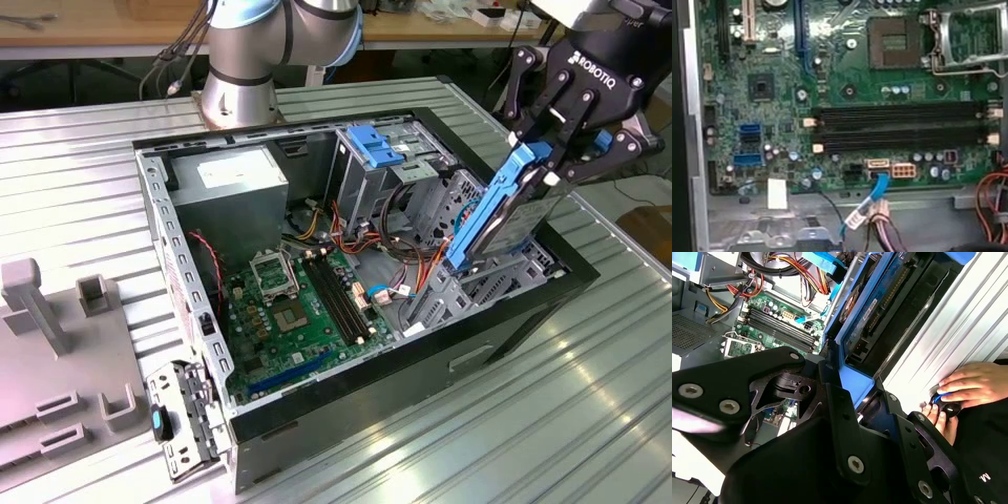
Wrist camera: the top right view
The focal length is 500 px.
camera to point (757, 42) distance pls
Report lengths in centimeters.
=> Looks like 41.4 cm.
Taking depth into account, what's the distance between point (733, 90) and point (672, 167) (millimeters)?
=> Around 169 mm, point to point.
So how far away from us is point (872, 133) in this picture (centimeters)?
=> About 41.6 cm from the camera.
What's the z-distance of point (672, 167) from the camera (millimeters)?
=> Depth: 247 mm.
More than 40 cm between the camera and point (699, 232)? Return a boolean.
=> False
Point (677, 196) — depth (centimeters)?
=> Depth: 24.6 cm.
